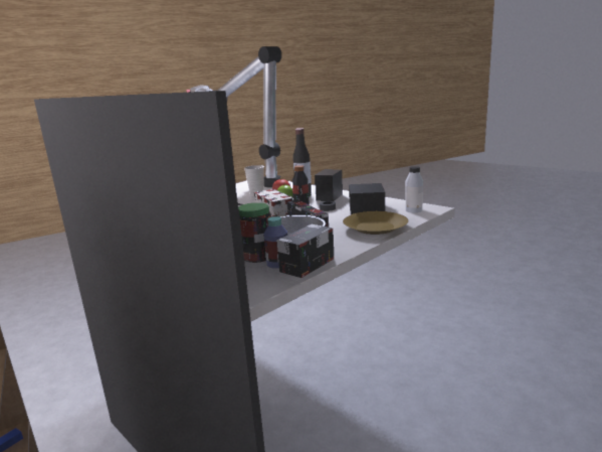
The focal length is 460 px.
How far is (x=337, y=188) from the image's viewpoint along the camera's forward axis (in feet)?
5.14

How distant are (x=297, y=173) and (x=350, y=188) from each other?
16.9cm

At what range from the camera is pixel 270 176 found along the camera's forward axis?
70.71 inches

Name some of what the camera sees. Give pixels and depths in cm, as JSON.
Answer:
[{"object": "box", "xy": [367, 197], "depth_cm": 135.9}, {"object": "bottle", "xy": [301, 185], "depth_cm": 143.7}]

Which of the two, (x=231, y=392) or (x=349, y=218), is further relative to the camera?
(x=349, y=218)

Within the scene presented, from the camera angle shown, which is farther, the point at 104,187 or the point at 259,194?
the point at 259,194

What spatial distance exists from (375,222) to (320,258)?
325 millimetres

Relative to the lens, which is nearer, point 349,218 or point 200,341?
point 200,341

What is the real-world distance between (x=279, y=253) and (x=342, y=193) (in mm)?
674

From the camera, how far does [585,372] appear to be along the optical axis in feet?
5.94

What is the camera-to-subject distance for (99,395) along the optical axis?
185.3 centimetres

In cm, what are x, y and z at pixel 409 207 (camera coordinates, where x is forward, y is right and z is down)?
(136.8, 32.2, -5.4)

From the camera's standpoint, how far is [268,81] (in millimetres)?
1663

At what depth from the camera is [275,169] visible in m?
1.80

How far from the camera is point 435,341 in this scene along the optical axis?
81.74 inches

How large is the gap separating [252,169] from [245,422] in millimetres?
881

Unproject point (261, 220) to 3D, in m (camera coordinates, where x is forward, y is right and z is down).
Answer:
(1.043, -0.089, -0.012)

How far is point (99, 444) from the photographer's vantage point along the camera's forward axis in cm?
159.3
